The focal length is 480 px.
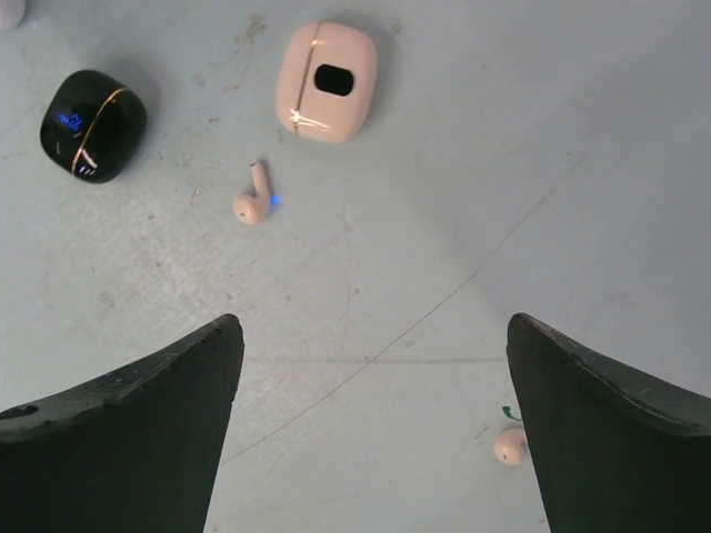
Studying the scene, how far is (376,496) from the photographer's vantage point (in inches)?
10.38

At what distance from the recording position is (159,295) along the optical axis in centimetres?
26.8

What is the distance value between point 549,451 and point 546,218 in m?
0.15

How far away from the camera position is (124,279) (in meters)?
0.27

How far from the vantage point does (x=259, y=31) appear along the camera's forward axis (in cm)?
24.3

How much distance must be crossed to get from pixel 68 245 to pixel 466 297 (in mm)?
221

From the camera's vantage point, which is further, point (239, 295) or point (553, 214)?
point (239, 295)

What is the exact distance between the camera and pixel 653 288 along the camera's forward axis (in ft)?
0.75

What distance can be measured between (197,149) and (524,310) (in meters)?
0.19

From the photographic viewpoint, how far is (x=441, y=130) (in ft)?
0.77

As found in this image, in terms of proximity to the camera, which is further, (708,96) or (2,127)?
(2,127)

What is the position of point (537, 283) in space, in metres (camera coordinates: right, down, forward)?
(0.092, 0.009, 0.238)

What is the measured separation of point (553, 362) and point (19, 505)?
9.9 cm

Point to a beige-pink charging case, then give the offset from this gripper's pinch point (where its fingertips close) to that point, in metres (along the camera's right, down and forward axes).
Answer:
(328,80), offset (-0.018, -0.103, 0.069)

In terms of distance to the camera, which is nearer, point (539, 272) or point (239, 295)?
point (539, 272)

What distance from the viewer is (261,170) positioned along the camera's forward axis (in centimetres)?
24.8

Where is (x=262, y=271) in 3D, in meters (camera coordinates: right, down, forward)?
(-0.049, 0.003, 0.258)

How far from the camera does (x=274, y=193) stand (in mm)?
252
